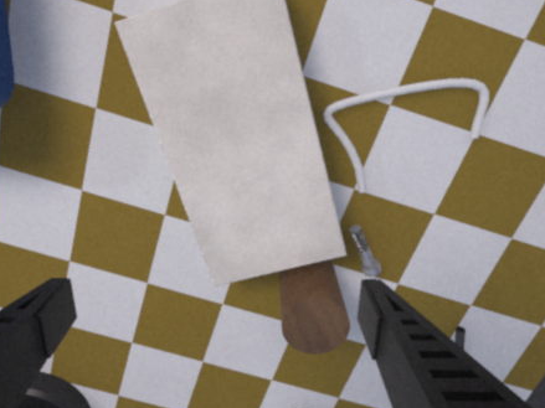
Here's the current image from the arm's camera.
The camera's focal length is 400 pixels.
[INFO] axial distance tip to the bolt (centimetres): 15.1
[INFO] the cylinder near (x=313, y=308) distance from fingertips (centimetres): 13.8
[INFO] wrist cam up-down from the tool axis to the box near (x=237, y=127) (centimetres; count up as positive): 2.1
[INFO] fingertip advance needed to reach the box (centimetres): 12.7
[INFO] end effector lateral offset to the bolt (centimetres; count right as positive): 8.4
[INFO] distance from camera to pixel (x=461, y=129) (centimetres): 25.0
